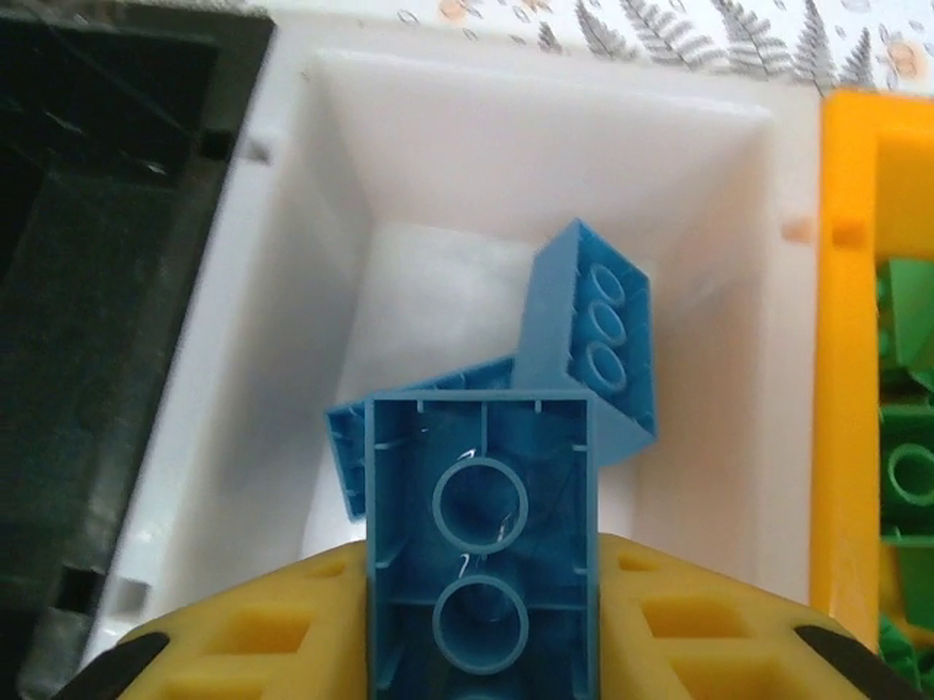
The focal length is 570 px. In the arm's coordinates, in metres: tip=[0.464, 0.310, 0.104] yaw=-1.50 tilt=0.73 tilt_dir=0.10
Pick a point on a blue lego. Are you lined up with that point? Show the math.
Blue lego: pixel (482, 525)
Going straight down, the gripper lands at: (478, 566)
Offset right in the image ≈ 0.001 m
Offset up in the image ≈ 0.006 m
Image right, in the arm's axes = (cos(yaw), sin(yaw)) = (cos(-1.50), sin(-1.50)) = (0.071, -0.997)
Image up, in the arm's axes = (-sin(yaw), cos(yaw)) = (0.997, 0.071)
Move = offset right · image right + offset up · image up = 0.001 · (0.071, -0.997) + 0.006 · (0.997, 0.071) = (0.006, -0.001) m
Goal = tip + move = (0.464, 0.310) + (0.006, -0.001) = (0.470, 0.309) m
Length of the move = √(0.006² + (-0.001)²) = 0.006 m
Lined up (within 0.02 m)? 0.006 < 0.02, so yes
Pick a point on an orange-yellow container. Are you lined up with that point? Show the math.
Orange-yellow container: pixel (847, 292)
Going straight down, the gripper lands at: (478, 566)
Offset right in the image ≈ 0.072 m
Offset up in the image ≈ 0.047 m
Image right, in the arm's axes = (cos(yaw), sin(yaw)) = (cos(-1.50), sin(-1.50)) = (0.071, -0.997)
Image up, in the arm's axes = (-sin(yaw), cos(yaw)) = (0.997, 0.071)
Move = offset right · image right + offset up · image up = 0.072 · (0.071, -0.997) + 0.047 · (0.997, 0.071) = (0.052, -0.068) m
Goal = tip + move = (0.464, 0.310) + (0.052, -0.068) = (0.516, 0.242) m
Length of the move = √(0.052² + (-0.068)²) = 0.086 m
Lined up (within 0.02 m)? 0.086 ≥ 0.02, so no
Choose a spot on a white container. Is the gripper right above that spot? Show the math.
White container: pixel (438, 146)
Going straight down, the gripper lands at: (478, 566)
Offset right in the image ≈ -0.008 m
Offset up in the image ≈ 0.099 m
Image right, in the arm's axes = (cos(yaw), sin(yaw)) = (cos(-1.50), sin(-1.50)) = (0.071, -0.997)
Image up, in the arm's axes = (-sin(yaw), cos(yaw)) = (0.997, 0.071)
Move = offset right · image right + offset up · image up = -0.008 · (0.071, -0.997) + 0.099 · (0.997, 0.071) = (0.098, 0.015) m
Goal = tip + move = (0.464, 0.310) + (0.098, 0.015) = (0.562, 0.325) m
Length of the move = √(0.098² + 0.015²) = 0.099 m
Lined up (within 0.02 m)? 0.099 ≥ 0.02, so no
